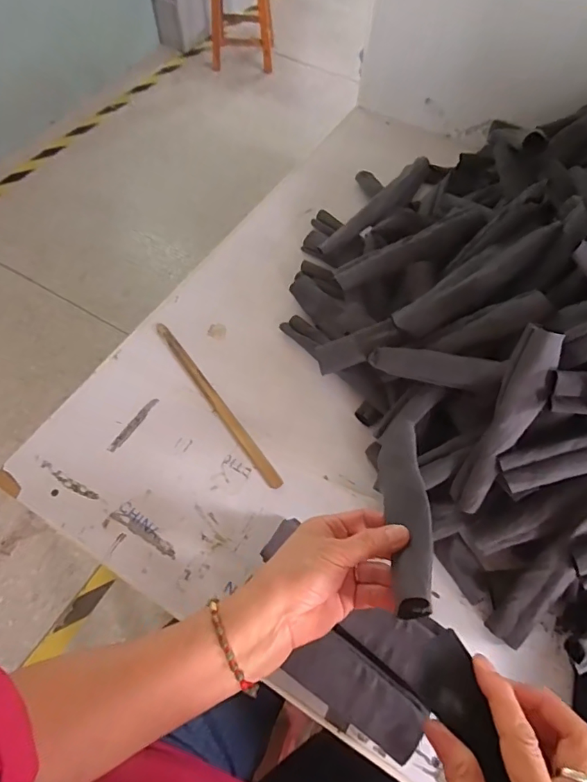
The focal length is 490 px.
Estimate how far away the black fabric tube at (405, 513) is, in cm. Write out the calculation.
Endpoints: (393, 419), (420, 616)
Real size ≈ 16.4 cm
Size in the image = √((420 − 393)² + (616 − 419)²) = 199 px
Distance from the camera = focal length × real size / size in the image = 490 × 16.4 / 199 = 40.4 cm
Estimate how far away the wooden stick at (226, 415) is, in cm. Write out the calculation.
Endpoints: (158, 323), (278, 488)
Real size ≈ 24.8 cm
Size in the image = √((278 − 158)² + (488 − 323)²) = 204 px
Distance from the camera = focal length × real size / size in the image = 490 × 24.8 / 204 = 59.6 cm
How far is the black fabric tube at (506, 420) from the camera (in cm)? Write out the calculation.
Endpoints: (550, 332), (466, 513)
Real size ≈ 18.3 cm
Size in the image = √((550 − 466)² + (513 − 332)²) = 200 px
Distance from the camera = focal length × real size / size in the image = 490 × 18.3 / 200 = 44.8 cm
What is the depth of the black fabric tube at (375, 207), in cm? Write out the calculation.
Endpoints: (324, 255), (428, 160)
Real size ≈ 19.4 cm
Size in the image = √((428 − 324)² + (255 − 160)²) = 141 px
Distance from the camera = focal length × real size / size in the image = 490 × 19.4 / 141 = 67.4 cm
